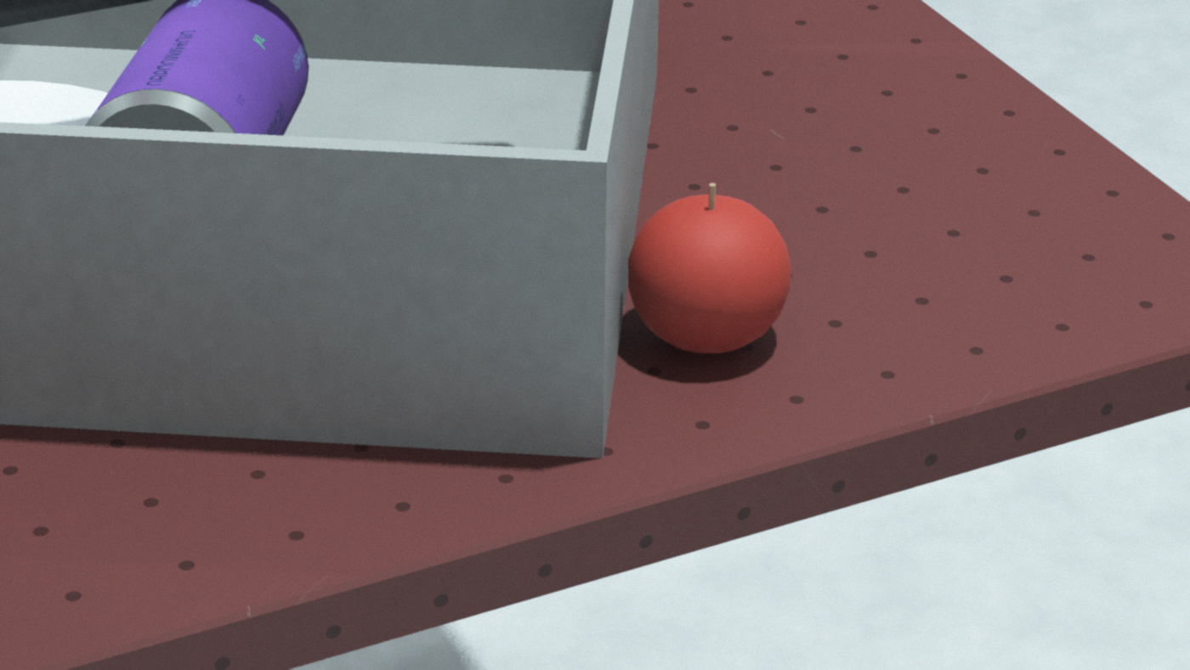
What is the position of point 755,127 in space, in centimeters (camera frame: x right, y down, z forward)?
(7.0, -9.0, 114.6)

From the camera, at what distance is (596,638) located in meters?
2.019

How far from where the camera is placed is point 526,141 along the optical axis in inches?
44.38

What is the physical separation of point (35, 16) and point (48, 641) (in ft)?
1.018

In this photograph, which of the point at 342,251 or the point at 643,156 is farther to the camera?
the point at 643,156

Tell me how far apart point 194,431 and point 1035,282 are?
0.336 metres

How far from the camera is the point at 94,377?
937mm

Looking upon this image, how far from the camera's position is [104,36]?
1194mm

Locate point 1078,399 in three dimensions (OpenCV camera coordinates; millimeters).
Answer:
(181, 24, 987)

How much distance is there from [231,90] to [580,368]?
0.589 feet

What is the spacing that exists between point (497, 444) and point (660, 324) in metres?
0.081

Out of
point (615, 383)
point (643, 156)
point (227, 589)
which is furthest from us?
point (643, 156)

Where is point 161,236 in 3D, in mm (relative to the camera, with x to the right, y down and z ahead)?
(-148, -34, 902)

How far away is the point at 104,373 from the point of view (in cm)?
93.6

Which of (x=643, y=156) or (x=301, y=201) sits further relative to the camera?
(x=643, y=156)

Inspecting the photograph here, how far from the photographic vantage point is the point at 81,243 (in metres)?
0.907

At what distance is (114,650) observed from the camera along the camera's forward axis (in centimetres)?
84.7

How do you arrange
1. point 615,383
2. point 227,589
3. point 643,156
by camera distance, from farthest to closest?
point 643,156 > point 615,383 > point 227,589

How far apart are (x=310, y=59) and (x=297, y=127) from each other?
64mm

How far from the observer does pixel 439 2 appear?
1.170 m

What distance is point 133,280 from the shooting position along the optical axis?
913 mm
